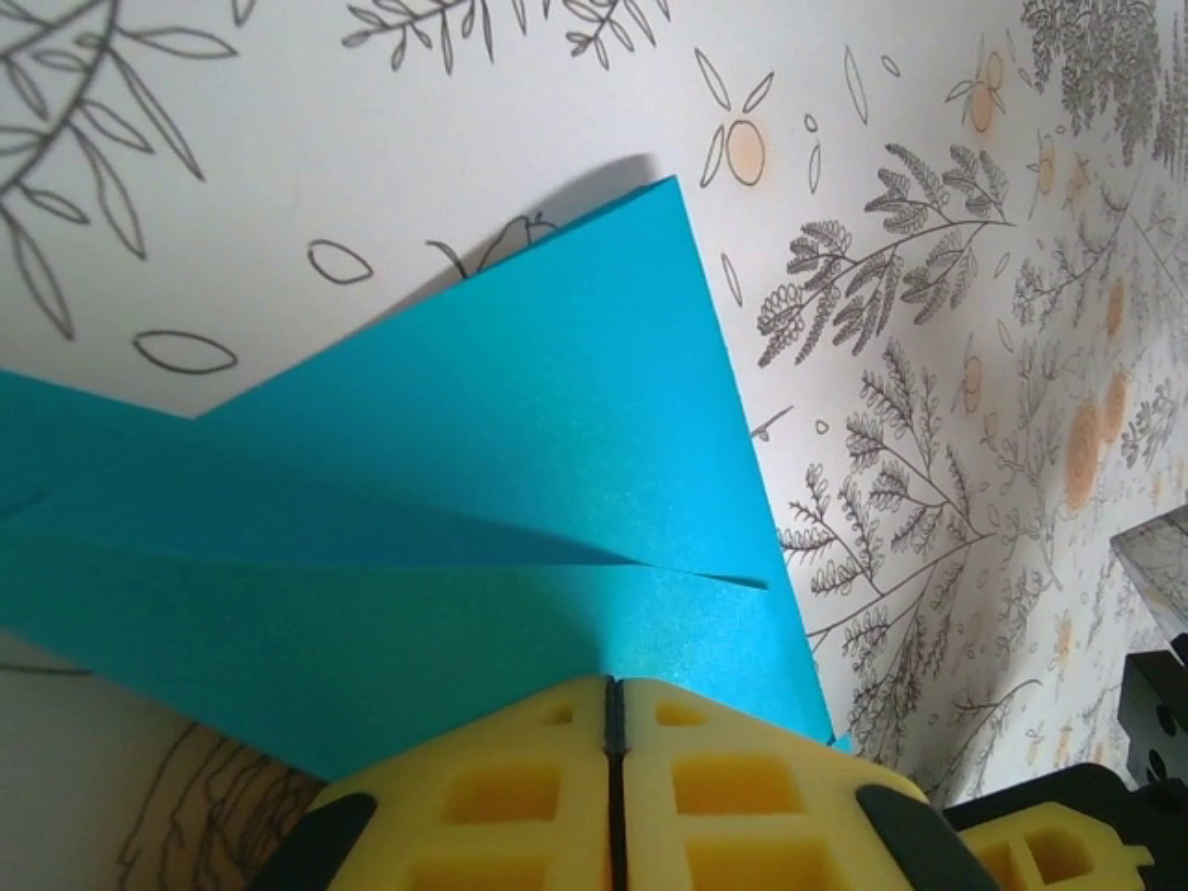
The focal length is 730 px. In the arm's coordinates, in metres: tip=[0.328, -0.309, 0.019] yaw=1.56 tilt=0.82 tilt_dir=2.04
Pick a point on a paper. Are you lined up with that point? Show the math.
Paper: at (496, 500)
Spot straight below the gripper: (596, 702)
Error right in the image ~ -0.016 m
Error up in the image ~ 0.030 m
Image right, in the arm's axes = (cos(yaw), sin(yaw)) = (cos(1.56), sin(1.56)) = (0.011, 1.000)
Image up, in the arm's axes = (-sin(yaw), cos(yaw)) = (-1.000, 0.011)
Move = error right * image right + error up * image up = -0.016 * (0.011, 1.000) + 0.030 * (-1.000, 0.011) = (-0.030, -0.016) m
New position = tip + move = (0.328, -0.309) + (-0.030, -0.016) = (0.298, -0.325) m
Length of the move = sqrt((-0.030)**2 + (-0.016)**2) = 0.034 m
Lined up (within 0.02 m)? 0.034 >= 0.02, so no
